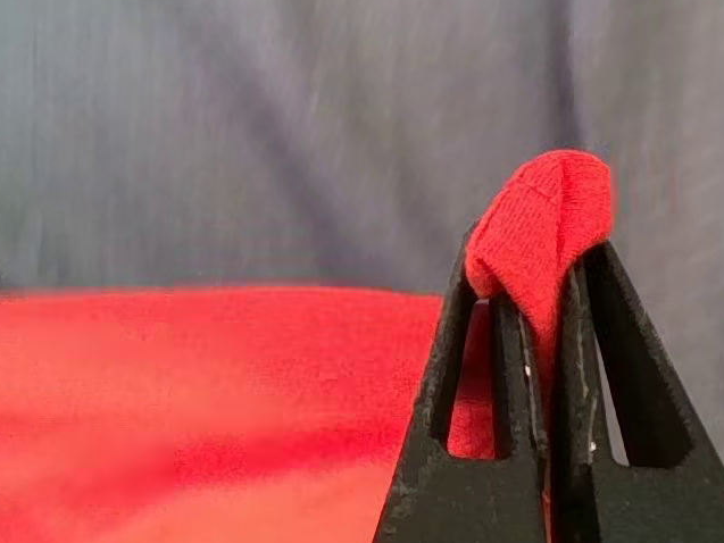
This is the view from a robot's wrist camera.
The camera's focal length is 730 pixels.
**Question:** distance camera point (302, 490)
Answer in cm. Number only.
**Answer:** 15.8

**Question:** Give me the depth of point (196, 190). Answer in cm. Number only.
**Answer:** 20.8

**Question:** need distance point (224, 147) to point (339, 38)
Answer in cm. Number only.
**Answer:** 4.3

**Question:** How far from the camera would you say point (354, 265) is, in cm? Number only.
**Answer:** 19.3

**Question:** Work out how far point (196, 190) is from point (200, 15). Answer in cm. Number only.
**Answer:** 4.9

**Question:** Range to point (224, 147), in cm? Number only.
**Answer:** 20.6

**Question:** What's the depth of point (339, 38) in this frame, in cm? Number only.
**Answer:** 19.9

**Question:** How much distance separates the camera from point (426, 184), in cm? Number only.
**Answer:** 19.0

